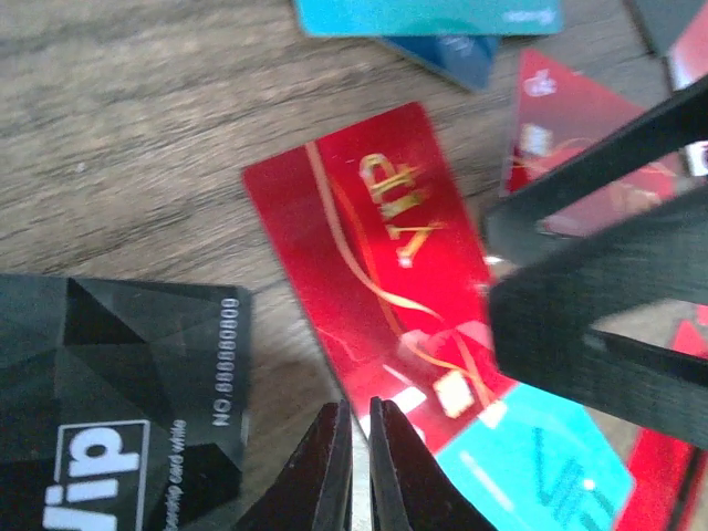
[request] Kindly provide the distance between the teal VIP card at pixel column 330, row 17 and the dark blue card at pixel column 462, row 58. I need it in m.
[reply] 0.040 metres
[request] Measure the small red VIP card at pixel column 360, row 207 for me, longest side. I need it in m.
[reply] 0.085 metres
